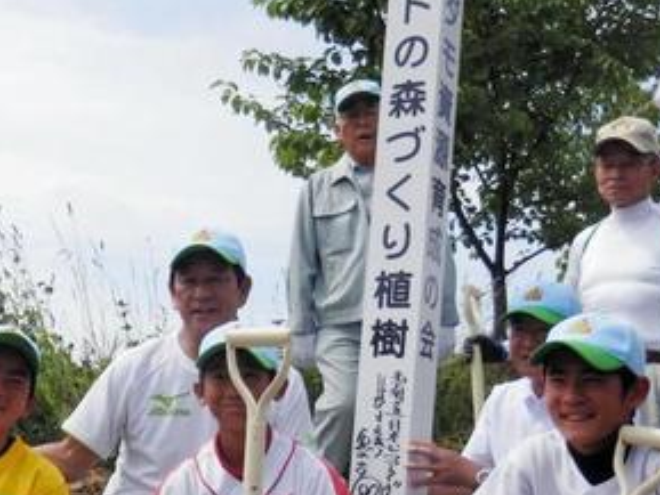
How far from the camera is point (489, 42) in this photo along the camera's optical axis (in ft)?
23.7

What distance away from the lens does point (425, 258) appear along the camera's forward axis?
11.8ft

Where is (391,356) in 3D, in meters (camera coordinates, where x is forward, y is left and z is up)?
(3.59, -0.20, -0.36)

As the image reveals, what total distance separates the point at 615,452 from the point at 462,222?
6085mm

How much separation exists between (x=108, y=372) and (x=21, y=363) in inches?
17.6

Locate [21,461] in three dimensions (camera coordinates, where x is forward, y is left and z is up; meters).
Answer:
(3.21, 0.93, -0.65)

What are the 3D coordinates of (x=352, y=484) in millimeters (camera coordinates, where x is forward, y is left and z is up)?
(3565, -75, -775)

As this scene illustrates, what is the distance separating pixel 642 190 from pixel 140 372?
6.50 ft

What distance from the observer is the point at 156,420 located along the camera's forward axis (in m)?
3.58

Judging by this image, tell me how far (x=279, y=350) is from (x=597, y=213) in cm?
734

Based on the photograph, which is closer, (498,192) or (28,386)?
(28,386)

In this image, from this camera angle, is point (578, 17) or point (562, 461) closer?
point (562, 461)

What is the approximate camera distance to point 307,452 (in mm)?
3247

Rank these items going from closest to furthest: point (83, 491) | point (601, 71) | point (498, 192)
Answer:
point (83, 491) < point (601, 71) < point (498, 192)

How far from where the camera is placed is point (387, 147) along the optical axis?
373 cm

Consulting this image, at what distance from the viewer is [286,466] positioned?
126 inches

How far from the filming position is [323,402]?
438 centimetres

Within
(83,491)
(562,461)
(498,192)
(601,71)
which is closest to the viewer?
(562,461)

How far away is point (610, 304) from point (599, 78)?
12.3 feet

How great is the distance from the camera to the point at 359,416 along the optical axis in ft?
11.9

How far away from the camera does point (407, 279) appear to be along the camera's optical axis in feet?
11.8

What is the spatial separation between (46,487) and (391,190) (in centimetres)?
147

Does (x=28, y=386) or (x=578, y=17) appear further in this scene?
(x=578, y=17)
